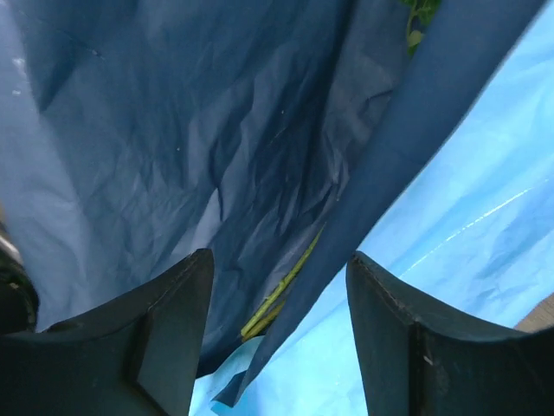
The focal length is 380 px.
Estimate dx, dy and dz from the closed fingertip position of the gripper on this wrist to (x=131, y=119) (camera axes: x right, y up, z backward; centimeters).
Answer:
(-5.8, 5.5, -0.1)

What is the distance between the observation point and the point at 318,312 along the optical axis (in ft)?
0.854

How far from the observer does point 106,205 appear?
0.159 meters

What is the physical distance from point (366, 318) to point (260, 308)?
18.7 centimetres

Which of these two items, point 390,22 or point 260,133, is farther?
point 390,22

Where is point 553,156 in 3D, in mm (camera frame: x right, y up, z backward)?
(146, 27, -193)

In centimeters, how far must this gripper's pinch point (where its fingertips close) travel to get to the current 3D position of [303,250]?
13.3

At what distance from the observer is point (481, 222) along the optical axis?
22.1cm

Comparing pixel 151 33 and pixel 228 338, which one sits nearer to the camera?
pixel 151 33

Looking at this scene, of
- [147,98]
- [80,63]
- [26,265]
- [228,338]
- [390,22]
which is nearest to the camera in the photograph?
[80,63]

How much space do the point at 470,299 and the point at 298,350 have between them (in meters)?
0.130

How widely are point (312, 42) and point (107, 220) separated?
14.9cm

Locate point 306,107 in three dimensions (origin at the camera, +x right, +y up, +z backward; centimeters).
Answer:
(1.9, 6.4, -23.7)

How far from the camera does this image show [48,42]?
0.118 m

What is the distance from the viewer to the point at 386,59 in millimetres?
242

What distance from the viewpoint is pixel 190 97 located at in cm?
16.9

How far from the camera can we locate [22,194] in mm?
147

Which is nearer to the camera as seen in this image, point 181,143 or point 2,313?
point 181,143

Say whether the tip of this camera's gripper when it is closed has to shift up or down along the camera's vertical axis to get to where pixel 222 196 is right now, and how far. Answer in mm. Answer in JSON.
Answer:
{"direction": "up", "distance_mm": 26}

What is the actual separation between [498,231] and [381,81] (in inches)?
4.70

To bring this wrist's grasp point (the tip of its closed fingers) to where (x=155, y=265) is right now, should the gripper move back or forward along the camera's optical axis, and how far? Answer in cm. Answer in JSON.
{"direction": "forward", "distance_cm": 5.1}

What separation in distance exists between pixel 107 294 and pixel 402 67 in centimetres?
22.1

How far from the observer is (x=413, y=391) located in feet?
0.234

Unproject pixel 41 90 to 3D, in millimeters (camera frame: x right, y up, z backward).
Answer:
(-76, 38, -122)

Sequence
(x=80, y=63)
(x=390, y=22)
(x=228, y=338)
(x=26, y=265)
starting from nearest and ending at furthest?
(x=80, y=63) → (x=26, y=265) → (x=390, y=22) → (x=228, y=338)

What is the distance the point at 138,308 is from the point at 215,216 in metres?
0.122

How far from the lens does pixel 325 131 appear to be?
10.17 inches
